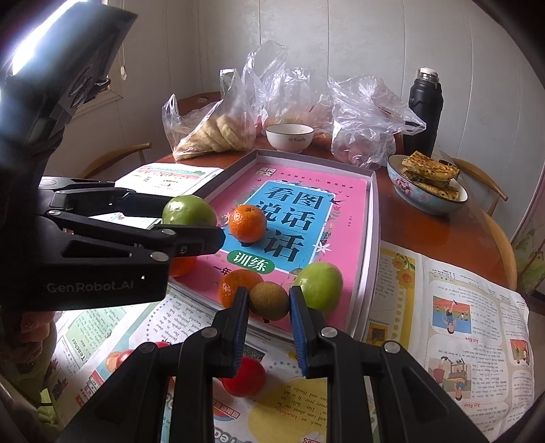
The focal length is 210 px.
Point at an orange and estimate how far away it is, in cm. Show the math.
Pixel: (246, 223)
Opposite edges: (233, 209), (262, 238)
Apparent size = sqrt((262 - 233)^2 + (238 - 209)^2) = 41 px
Real size ≈ 4.3 cm
Depth = focal length * real size / apparent size = 210 * 4.3 / 41 = 22.0 cm
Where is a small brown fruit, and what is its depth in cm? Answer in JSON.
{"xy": [268, 300], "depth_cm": 11.0}
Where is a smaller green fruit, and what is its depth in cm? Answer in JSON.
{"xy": [318, 283], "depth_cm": 14.5}
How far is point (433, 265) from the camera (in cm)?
20.8
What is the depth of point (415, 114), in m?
0.307
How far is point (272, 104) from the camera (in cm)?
46.0
